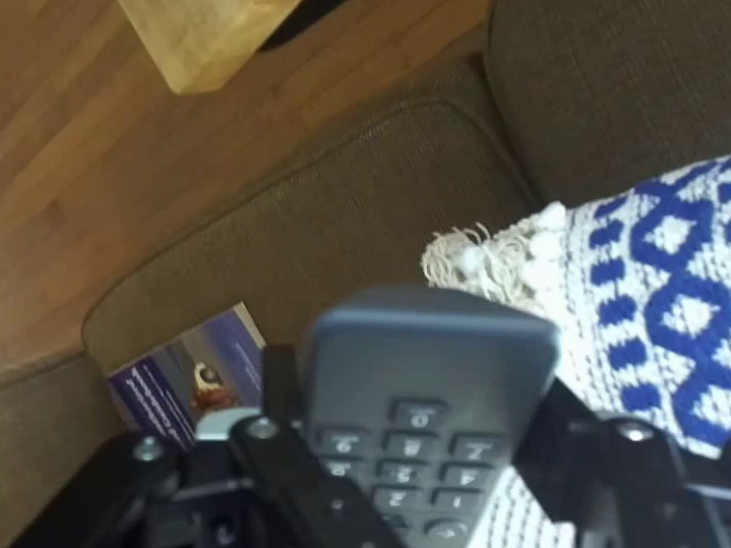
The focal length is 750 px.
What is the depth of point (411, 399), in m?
0.139
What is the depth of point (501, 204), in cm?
52.3
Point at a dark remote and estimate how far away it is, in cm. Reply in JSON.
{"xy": [431, 359], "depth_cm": 13.4}
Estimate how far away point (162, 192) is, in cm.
146.9
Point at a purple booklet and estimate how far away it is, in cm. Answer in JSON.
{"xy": [196, 377], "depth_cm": 75.5}
